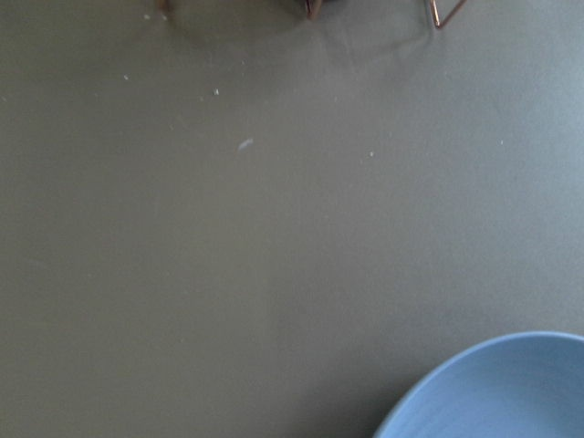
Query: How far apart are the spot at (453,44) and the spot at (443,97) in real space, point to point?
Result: approx 41 mm
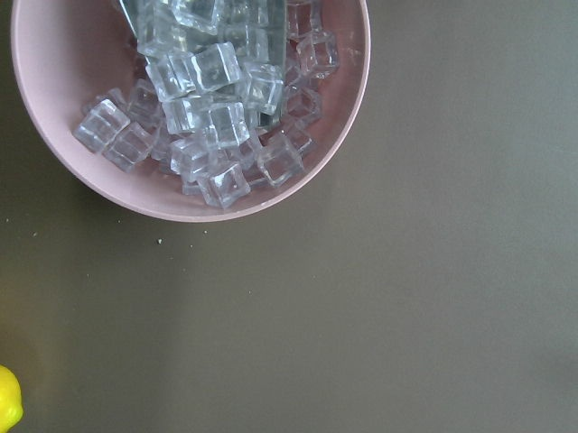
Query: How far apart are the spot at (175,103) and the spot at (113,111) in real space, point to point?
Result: approx 50 mm
